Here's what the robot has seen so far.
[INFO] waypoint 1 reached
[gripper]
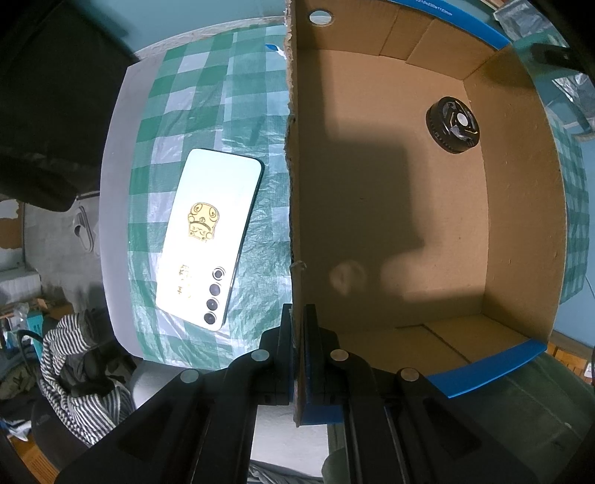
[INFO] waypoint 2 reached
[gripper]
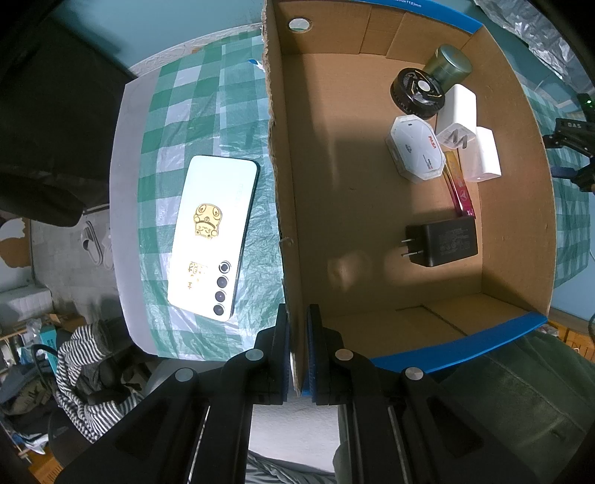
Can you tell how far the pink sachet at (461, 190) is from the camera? Roughly 7.3 inches.
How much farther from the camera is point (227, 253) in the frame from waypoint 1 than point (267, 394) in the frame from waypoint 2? 4.8 inches.
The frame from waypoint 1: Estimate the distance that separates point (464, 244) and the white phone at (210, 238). Roughly 9.7 inches.
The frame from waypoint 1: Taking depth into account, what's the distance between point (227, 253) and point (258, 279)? Roughly 1.4 inches.
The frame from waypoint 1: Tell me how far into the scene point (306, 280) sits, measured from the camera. Roughly 7.5 inches.
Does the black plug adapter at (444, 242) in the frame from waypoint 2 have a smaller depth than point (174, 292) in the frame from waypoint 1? Yes.
